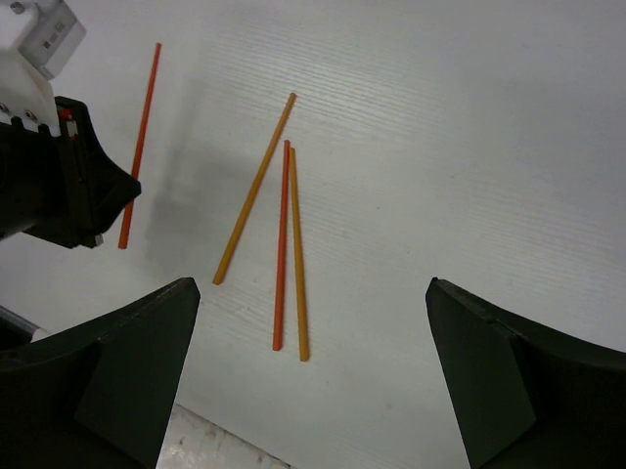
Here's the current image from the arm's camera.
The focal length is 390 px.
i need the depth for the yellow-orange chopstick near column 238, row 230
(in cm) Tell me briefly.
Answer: Depth: 35.3cm.
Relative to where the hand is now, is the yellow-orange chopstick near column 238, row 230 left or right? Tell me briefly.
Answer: I'm going with left.
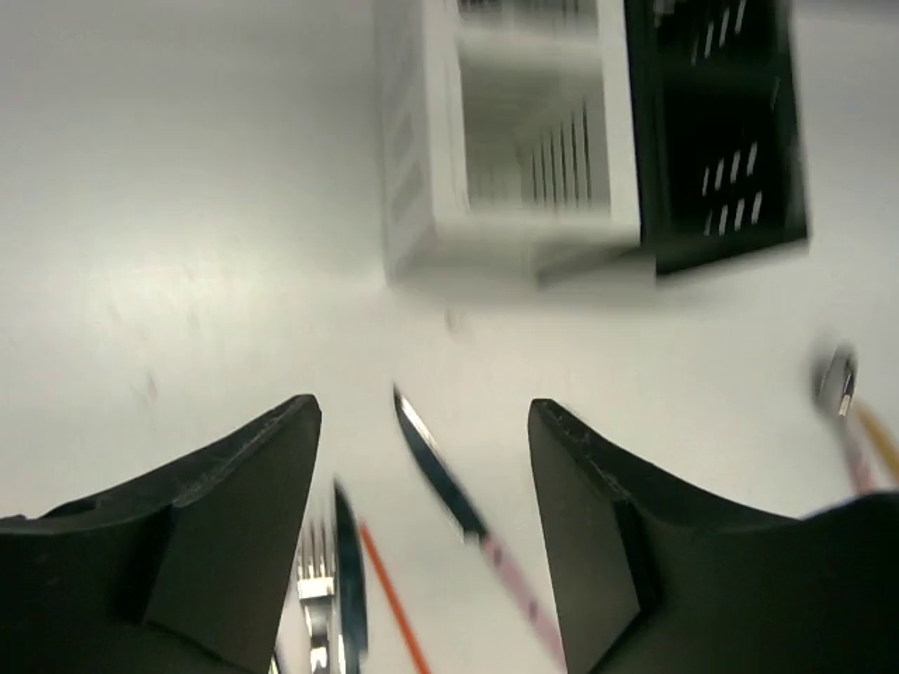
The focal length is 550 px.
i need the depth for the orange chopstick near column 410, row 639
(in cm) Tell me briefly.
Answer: Depth: 35.5cm.
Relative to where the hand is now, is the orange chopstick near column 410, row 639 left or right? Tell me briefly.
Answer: I'm going with left.
